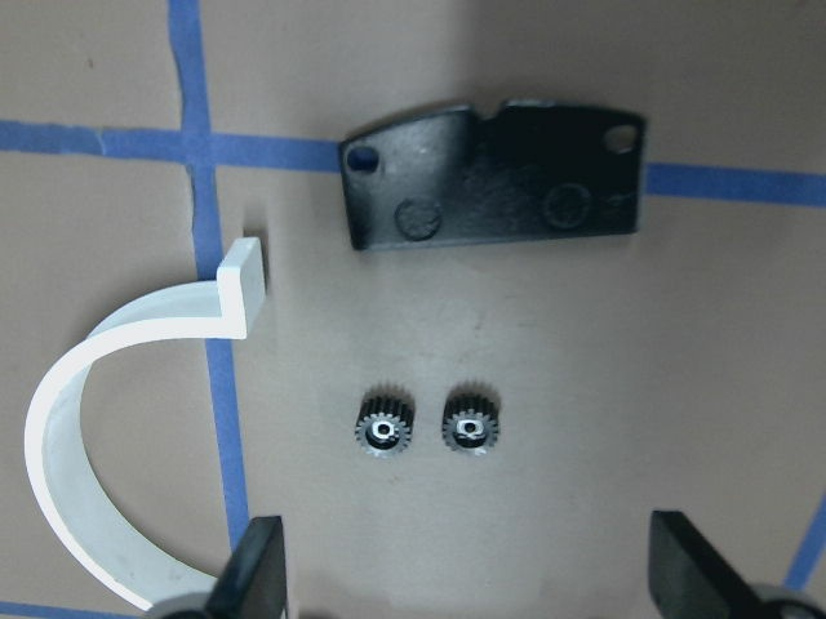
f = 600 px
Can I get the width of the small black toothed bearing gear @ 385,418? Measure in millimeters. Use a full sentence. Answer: The small black toothed bearing gear @ 385,418 has a width of 21 mm.
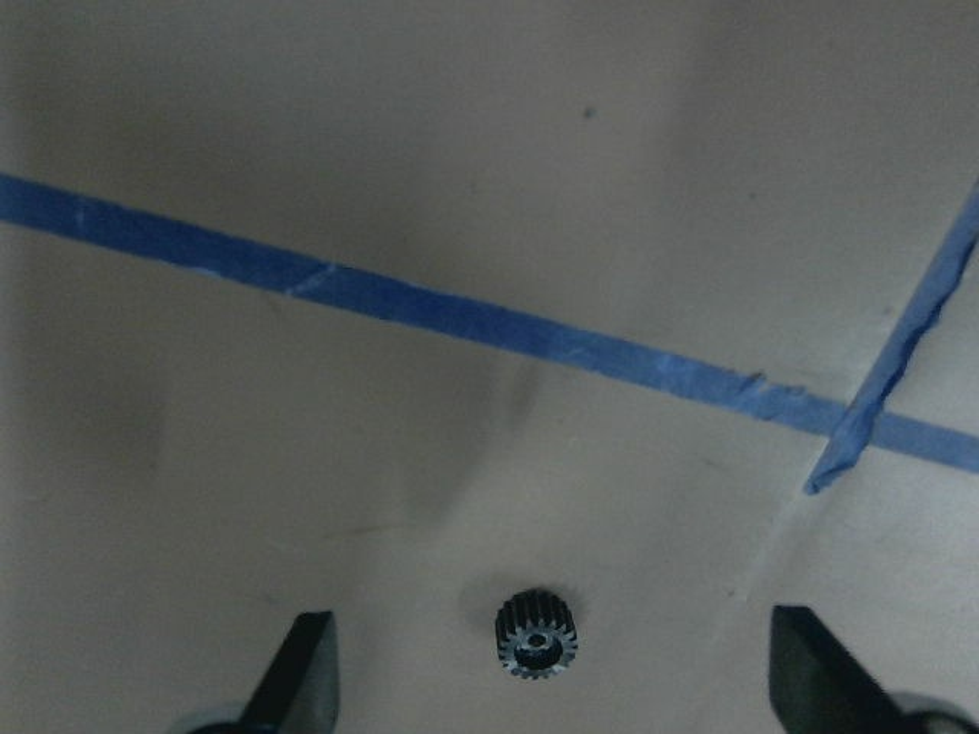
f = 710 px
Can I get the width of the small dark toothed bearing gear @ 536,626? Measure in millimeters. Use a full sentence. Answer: The small dark toothed bearing gear @ 536,626 has a width of 21 mm.
